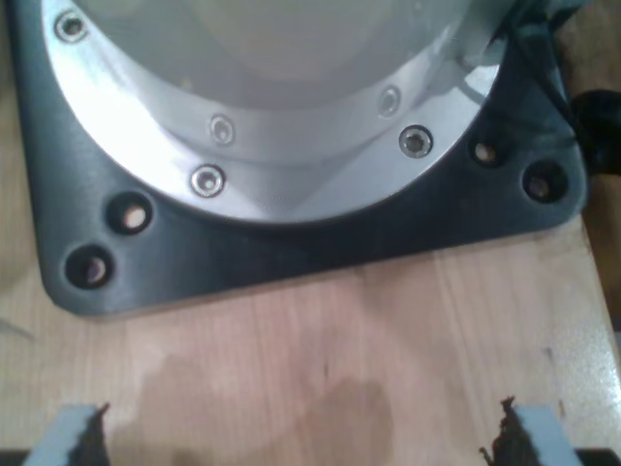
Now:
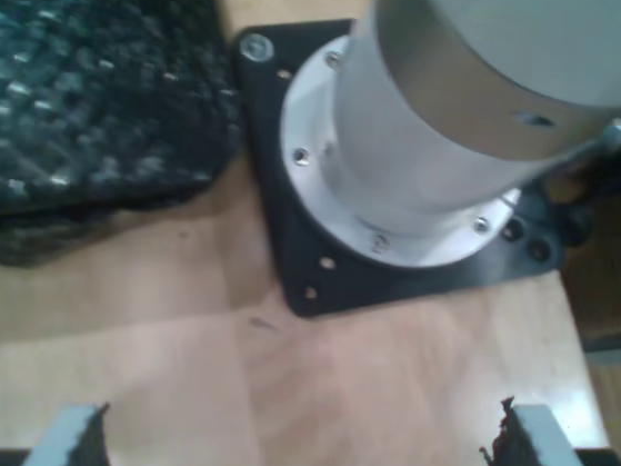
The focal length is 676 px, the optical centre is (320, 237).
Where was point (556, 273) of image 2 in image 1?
[577, 222]
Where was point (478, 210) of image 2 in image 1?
[411, 112]
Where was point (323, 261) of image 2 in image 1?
[128, 215]
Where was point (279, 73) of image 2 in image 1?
out of view
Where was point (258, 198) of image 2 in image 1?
[18, 106]
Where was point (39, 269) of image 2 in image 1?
out of view
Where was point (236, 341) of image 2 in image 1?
out of view
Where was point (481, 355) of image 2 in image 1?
[421, 379]
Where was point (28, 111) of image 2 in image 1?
out of view
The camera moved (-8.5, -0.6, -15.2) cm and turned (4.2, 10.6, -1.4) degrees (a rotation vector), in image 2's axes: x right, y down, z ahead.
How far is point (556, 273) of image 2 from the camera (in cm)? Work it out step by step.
Same point in image 1: (577, 222)
Lens distortion: small
Corrected for the turn = (577, 222) rotated by (-4.2, -10.6, 1.4) degrees = (442, 276)
Parallax in x = 442 - 556 = -114 px
Pixels from centre = 442 - 320 = 122 px
Depth = (focal length · move right - pixels from centre · move ahead) / parallax = (676 · (-8.5) - 122 · (-15.2)) / (-114) = (-5746 - (-1854.4)) / (-114) = -3891.6 / (-114) = 34.1 cm
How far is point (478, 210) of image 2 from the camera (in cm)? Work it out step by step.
Same point in image 1: (411, 112)
Lens distortion: small
Corrected for the turn = (411, 112) rotated by (-4.2, -10.6, 1.4) degrees = (287, 164)
Parallax in x = 287 - 478 = -191 px
Pixels from centre = 287 - 320 = -33 px
Depth = (focal length · move right - pixels from centre · move ahead) / parallax = (676 · (-8.5) - (-33) · (-15.2)) / (-191) = (-5746 - 501.6) / (-191) = -6247.6 / (-191) = 32.7 cm
